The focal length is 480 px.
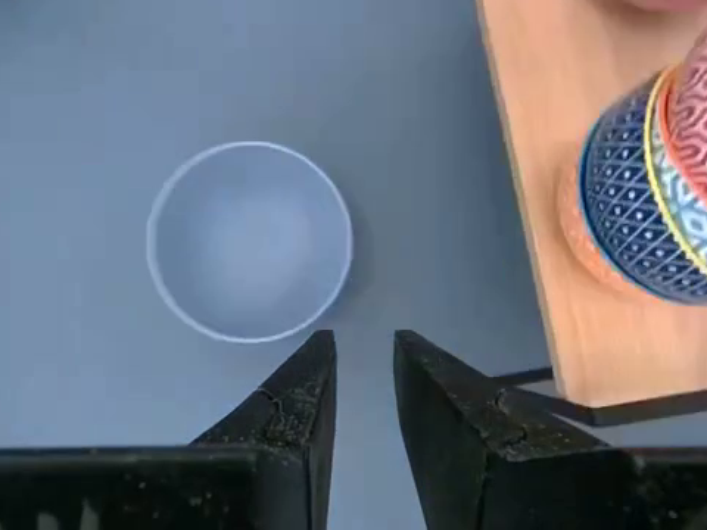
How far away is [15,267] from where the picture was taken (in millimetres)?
426

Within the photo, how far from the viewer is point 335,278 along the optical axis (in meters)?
0.414

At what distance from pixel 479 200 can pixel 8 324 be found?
0.461 m

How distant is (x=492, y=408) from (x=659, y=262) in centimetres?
21.0

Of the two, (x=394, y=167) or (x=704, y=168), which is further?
(x=394, y=167)

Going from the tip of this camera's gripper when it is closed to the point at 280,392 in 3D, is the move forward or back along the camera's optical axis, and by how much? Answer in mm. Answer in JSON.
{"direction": "back", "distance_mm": 37}

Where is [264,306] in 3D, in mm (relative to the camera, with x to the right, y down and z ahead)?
(-83, 39, 438)

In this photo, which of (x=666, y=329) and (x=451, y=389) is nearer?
(x=451, y=389)

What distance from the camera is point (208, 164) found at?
42.0 centimetres

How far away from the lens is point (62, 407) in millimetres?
412

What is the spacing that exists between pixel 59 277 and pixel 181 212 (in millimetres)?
131

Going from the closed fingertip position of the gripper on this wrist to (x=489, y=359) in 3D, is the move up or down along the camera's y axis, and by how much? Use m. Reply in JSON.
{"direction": "down", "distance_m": 0.068}

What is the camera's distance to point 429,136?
0.477 meters

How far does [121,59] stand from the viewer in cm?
46.4

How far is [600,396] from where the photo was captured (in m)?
0.296

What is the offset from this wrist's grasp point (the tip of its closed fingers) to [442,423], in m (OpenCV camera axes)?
(0.011, 0.004, -0.036)

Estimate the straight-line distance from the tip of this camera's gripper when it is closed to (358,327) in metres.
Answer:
0.338

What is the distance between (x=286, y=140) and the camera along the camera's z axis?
0.464 meters

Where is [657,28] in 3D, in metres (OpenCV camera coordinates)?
(0.199, -0.156, 0.327)

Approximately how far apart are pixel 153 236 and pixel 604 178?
34.8 centimetres

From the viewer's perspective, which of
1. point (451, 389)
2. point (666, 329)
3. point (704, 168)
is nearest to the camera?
point (451, 389)

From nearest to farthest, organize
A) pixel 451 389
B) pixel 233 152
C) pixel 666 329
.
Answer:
1. pixel 451 389
2. pixel 666 329
3. pixel 233 152

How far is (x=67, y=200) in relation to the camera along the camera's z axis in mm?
438

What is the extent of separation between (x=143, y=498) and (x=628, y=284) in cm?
29.7

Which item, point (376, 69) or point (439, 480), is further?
point (376, 69)

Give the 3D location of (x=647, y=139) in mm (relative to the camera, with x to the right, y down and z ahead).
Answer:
(134, -58, 227)

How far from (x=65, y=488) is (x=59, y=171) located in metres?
0.498
